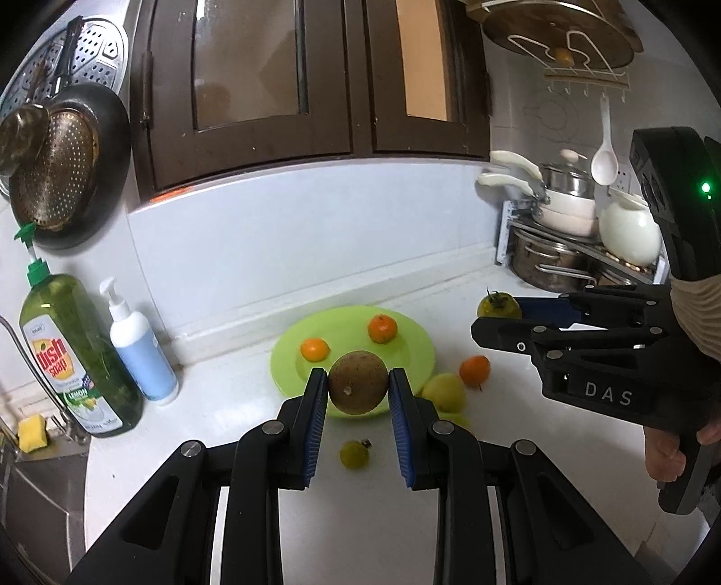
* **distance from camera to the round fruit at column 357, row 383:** 4.2 inches
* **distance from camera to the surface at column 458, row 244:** 22.3 inches
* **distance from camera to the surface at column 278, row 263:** 15.7 inches
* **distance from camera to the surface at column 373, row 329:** 15.2 inches
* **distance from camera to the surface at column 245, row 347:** 16.3 inches
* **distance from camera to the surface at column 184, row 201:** 11.5 inches
